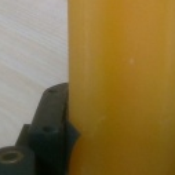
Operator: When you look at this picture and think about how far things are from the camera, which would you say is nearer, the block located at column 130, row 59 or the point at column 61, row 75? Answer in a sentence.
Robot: Of the block located at column 130, row 59 and the point at column 61, row 75, the camera is closer to the block located at column 130, row 59.
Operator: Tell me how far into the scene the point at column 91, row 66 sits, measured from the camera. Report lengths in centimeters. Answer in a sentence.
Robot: From where the picture was taken, the point at column 91, row 66 is about 7.6 cm away.
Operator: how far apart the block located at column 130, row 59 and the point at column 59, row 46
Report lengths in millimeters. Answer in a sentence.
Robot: As the crow flies, the block located at column 130, row 59 to the point at column 59, row 46 is 164 mm.
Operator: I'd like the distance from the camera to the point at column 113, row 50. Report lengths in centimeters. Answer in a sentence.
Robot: In camera coordinates, the point at column 113, row 50 has a depth of 7.3 cm.
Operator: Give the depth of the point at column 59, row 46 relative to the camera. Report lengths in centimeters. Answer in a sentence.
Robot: The camera sees the point at column 59, row 46 at a depth of 23.1 cm.
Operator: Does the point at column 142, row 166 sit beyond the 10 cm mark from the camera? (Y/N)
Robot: N
